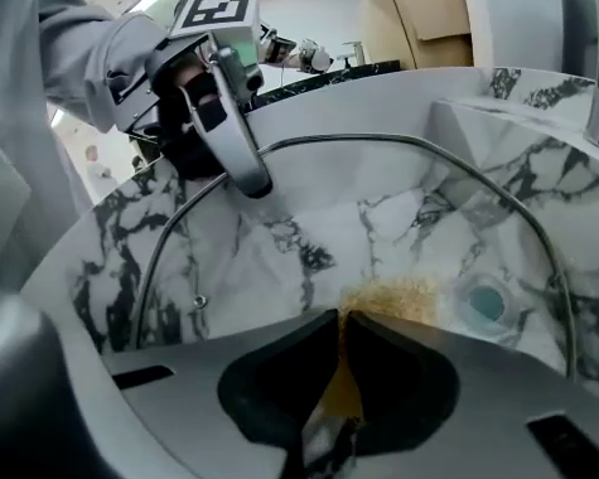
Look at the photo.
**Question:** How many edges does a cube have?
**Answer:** Twelve

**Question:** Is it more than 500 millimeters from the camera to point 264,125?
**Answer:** No

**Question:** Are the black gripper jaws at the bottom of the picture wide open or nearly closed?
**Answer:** Nearly closed

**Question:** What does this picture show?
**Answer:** A wrist or hand-held camera view shows black gripper jaws holding something yellowish-brown in front of a white surface with dark marble-like veins, with another mechanical gripper at the upper left.

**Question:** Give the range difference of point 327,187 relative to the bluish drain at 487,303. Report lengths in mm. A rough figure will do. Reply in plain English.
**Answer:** It's 164 millimeters deeper.

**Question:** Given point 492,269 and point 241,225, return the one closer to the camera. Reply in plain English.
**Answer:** point 492,269

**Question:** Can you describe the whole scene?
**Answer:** The view looks past a grey gripper with black fingertips toward a white surface with black and grey veining, where there is a yellowish-brown item and a round bluish-green spot. A thin, curved dark line arches across the surface. At the upper left is another mechanical device with a black-and-white square marker, and a bright room is visible behind it.

